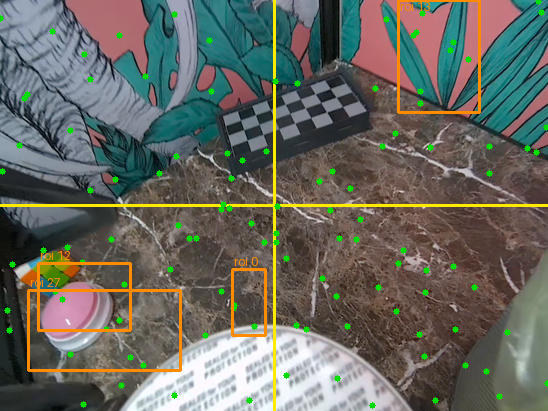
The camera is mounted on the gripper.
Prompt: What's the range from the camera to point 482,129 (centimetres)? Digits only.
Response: 51.5

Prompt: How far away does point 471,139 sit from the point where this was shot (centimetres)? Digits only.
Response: 50.6

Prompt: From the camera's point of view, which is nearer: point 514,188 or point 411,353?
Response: point 411,353

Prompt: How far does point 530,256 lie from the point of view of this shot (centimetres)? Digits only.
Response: 38.2

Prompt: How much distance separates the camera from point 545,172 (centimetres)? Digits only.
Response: 44.9

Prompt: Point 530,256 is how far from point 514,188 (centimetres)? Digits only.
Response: 10.0

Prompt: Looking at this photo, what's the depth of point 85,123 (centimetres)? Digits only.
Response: 50.7

